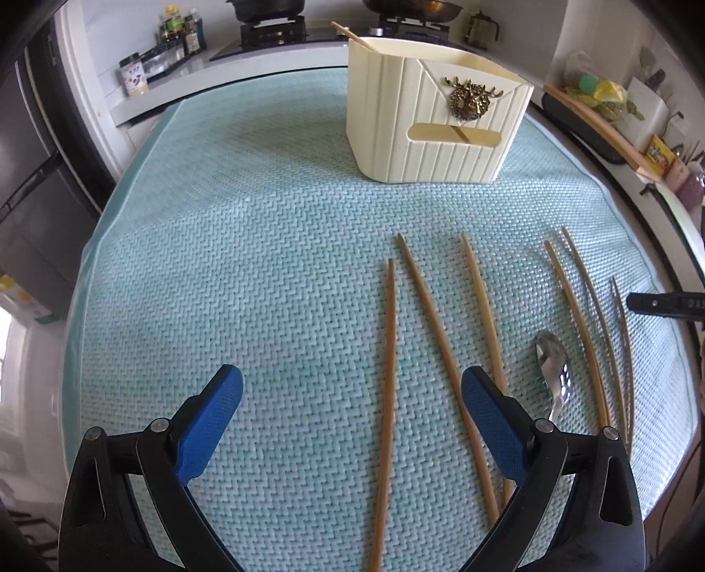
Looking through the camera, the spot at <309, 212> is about 0.225 m away.
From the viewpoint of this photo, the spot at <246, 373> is 0.160 m away.
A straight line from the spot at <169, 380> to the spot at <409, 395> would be 0.163 m long.
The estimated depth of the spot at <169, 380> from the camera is 0.152 m.
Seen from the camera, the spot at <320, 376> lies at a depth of 0.161 m.
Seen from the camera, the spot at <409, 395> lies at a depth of 0.156 m.
